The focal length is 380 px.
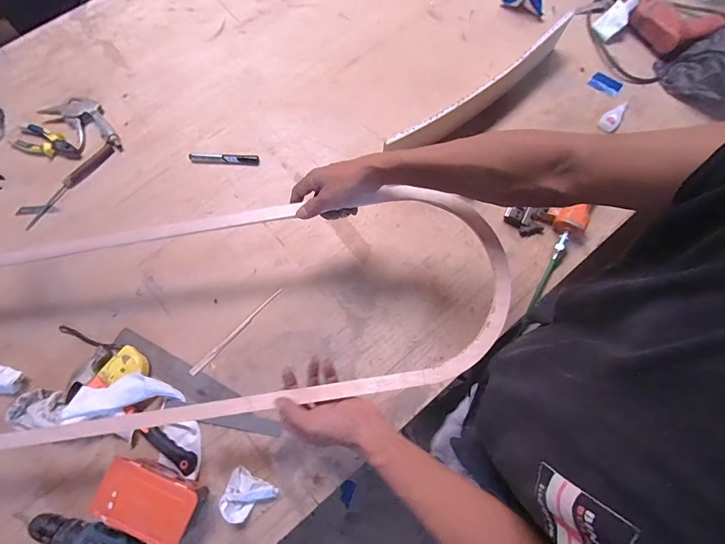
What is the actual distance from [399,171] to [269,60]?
22.83 inches

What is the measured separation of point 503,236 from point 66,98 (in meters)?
0.948

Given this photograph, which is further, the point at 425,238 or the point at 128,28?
the point at 128,28

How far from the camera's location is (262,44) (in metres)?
0.883

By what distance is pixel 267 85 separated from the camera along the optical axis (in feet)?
2.793

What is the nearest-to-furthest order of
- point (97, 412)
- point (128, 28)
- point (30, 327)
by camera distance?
point (97, 412), point (30, 327), point (128, 28)

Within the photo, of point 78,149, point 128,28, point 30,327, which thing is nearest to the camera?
point 30,327

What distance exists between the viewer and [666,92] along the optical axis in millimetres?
797

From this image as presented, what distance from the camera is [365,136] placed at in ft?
2.646

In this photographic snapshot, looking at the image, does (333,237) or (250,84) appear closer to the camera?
(333,237)

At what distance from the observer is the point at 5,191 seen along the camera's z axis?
75.9cm

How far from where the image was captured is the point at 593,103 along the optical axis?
0.813 metres

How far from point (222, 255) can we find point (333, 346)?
276 mm

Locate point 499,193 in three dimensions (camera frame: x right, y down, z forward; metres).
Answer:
(0.170, -0.098, 0.470)

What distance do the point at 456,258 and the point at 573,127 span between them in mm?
397

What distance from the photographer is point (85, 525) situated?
1.851 feet

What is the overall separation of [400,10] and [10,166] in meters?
0.899

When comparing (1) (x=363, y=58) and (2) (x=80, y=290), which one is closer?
(2) (x=80, y=290)

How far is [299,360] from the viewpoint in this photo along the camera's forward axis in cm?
67.3

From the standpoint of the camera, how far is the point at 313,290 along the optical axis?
2.339ft

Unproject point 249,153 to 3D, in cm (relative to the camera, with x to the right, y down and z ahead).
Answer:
(-23.6, -24.7, 78.9)

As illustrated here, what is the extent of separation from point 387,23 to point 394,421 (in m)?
0.850

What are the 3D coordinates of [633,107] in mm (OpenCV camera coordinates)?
(584, -354, 815)
